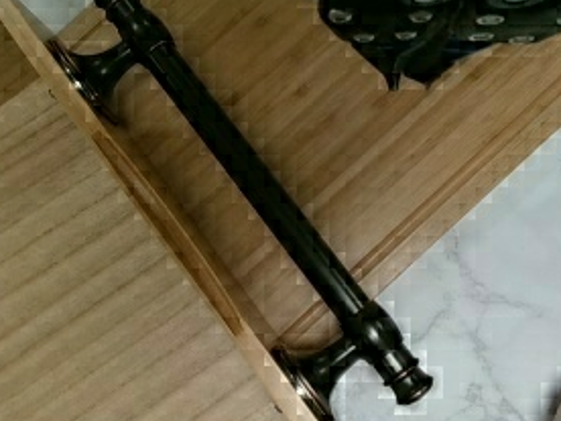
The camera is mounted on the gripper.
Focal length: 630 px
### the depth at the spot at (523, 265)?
Approx. 432 millimetres

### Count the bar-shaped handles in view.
There is one bar-shaped handle.

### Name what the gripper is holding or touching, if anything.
Nothing that can be seen.

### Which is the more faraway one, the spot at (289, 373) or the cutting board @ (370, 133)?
The cutting board @ (370, 133)

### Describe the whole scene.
A glossy black bar handle with flared round mounts runs diagonally across the view, beside the edge of a light wooden piece. Behind it are a brown wooden board and a pale, marble-patterned surface. A black object with shiny metallic dots pokes in at the top right.

